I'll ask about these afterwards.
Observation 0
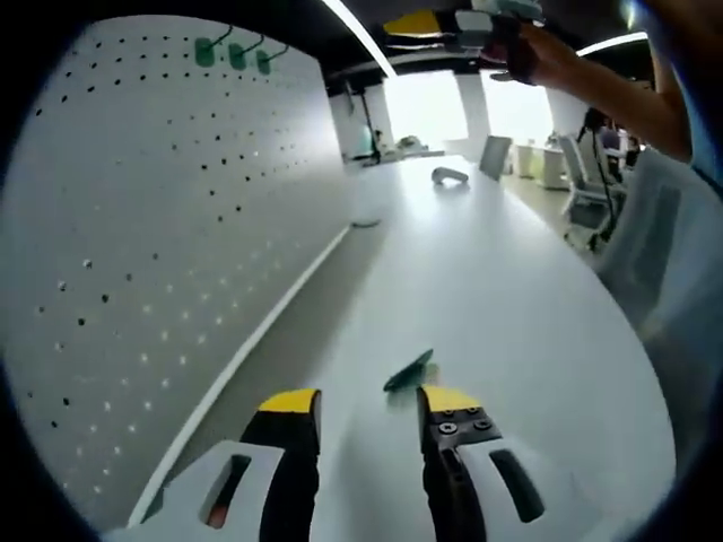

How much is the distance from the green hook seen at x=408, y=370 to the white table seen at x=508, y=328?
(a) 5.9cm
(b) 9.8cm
(b)

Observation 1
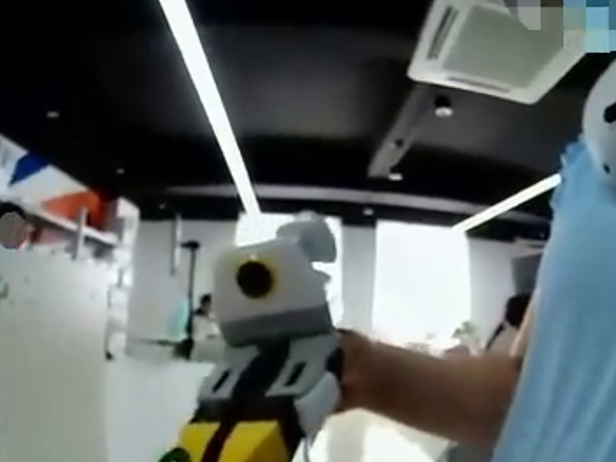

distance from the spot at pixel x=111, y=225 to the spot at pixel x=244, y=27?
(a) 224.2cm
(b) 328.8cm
(b)

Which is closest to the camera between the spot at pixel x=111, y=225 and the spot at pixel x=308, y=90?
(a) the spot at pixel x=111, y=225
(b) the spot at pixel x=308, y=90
(b)

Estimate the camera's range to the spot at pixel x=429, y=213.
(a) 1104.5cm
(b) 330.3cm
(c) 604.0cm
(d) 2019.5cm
(c)

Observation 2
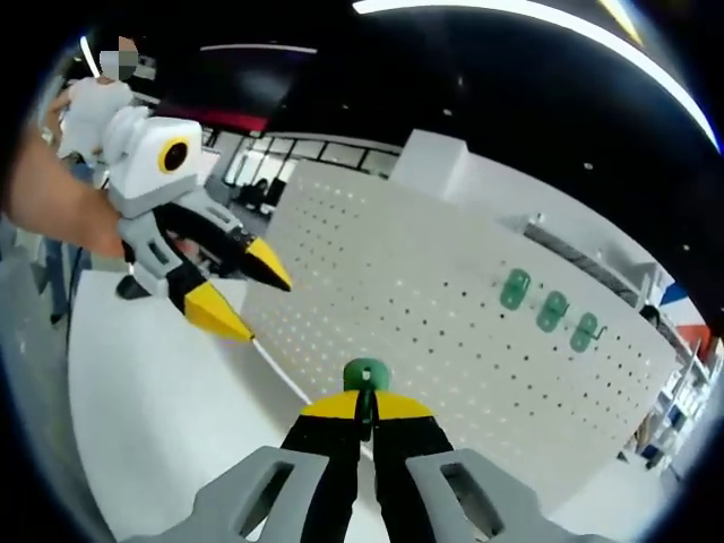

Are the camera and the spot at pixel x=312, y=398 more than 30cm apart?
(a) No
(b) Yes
(b)

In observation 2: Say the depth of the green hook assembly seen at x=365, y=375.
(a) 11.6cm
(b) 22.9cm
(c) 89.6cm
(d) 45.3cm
(a)

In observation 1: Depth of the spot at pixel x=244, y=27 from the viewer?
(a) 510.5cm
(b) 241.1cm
(b)

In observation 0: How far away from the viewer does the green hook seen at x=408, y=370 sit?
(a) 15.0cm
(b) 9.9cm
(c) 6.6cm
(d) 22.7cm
(a)

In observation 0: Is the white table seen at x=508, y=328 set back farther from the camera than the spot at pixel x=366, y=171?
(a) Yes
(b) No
(b)

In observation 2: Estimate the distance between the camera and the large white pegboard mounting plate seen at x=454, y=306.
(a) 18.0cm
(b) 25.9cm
(b)

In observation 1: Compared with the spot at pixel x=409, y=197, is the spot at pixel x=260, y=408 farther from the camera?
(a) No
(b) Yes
(a)

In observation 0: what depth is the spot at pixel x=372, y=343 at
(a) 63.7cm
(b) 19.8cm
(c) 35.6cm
(b)

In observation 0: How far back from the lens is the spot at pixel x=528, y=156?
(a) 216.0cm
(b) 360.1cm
(b)

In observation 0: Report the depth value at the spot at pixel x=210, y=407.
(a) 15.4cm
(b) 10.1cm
(a)

